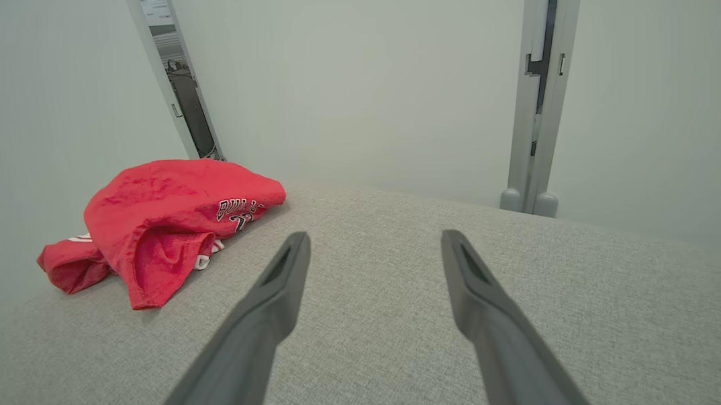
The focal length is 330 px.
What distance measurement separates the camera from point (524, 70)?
58.9 centimetres

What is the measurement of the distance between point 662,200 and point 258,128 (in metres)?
0.988

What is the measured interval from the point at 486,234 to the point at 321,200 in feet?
0.745

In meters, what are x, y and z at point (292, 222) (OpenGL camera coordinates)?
(-0.084, -0.026, -0.416)

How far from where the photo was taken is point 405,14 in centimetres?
65.6

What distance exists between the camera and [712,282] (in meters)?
0.253

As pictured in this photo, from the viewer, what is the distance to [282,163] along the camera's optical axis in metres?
1.044

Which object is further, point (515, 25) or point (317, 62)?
point (317, 62)

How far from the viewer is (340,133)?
871mm

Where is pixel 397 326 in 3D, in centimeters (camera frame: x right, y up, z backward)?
(2.8, -9.5, -24.9)

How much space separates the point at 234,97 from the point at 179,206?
76.2 centimetres

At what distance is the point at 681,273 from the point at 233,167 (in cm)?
53.1

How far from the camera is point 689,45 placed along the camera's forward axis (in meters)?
0.456

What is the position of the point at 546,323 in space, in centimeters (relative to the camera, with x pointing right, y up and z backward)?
(13.3, -8.7, -23.3)

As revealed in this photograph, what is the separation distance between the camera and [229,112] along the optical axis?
1.072 meters

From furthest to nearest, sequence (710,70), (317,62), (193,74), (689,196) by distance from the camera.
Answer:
(193,74), (317,62), (689,196), (710,70)

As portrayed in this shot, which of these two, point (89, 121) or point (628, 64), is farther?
point (89, 121)

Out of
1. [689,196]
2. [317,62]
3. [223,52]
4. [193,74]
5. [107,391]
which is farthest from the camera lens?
[193,74]

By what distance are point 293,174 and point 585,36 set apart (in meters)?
0.784

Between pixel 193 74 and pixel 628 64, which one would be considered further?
pixel 193 74

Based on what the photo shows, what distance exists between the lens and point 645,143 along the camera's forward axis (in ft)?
1.760

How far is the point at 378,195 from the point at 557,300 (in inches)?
10.66

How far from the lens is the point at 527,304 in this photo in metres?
0.251
